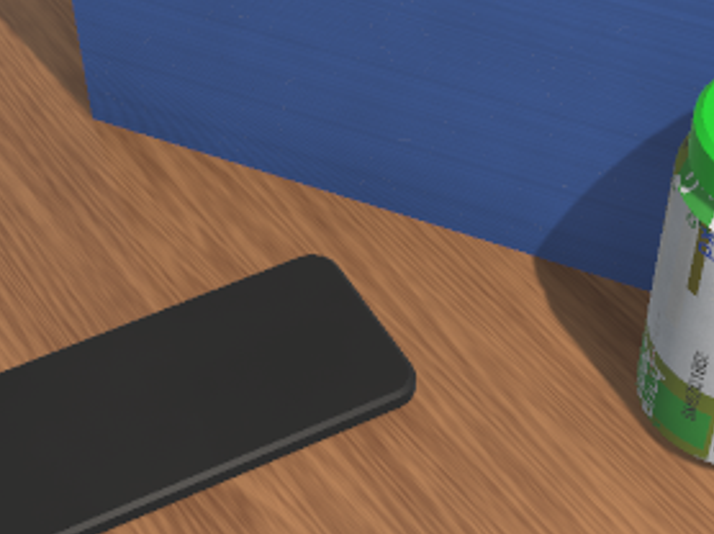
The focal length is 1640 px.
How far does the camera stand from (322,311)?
53.2 cm

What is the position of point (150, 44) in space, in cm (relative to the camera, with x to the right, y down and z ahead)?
(-7.2, -7.7, 57.4)

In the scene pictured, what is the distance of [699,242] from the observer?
0.441 meters

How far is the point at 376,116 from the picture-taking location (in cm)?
54.9

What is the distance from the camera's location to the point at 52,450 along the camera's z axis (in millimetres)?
493

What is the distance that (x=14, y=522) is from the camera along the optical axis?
47.4cm

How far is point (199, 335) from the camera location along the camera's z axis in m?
0.526

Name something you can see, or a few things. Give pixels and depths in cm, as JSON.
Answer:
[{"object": "phone", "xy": [163, 409], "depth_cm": 50.4}]

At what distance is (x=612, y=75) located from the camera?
1.626 feet

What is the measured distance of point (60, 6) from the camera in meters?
0.662
